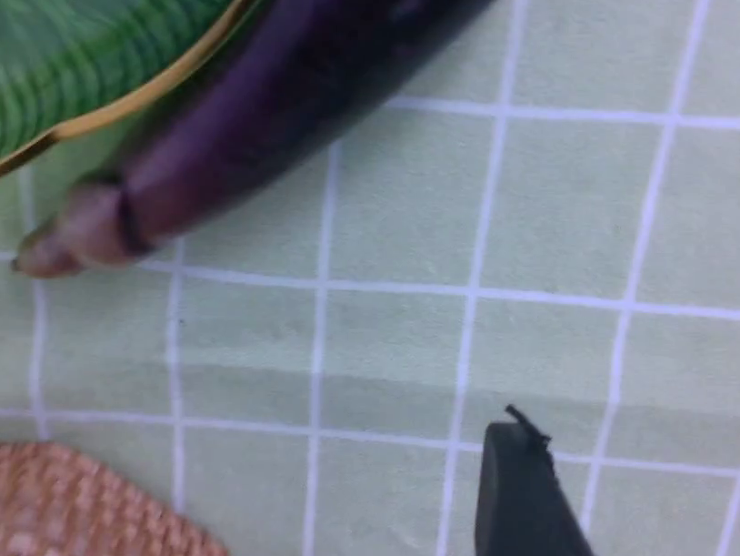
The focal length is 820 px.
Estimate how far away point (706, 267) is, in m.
0.215
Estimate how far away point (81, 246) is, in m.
0.203
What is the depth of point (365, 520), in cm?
24.1
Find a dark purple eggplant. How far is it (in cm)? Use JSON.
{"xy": [293, 75], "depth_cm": 17.1}
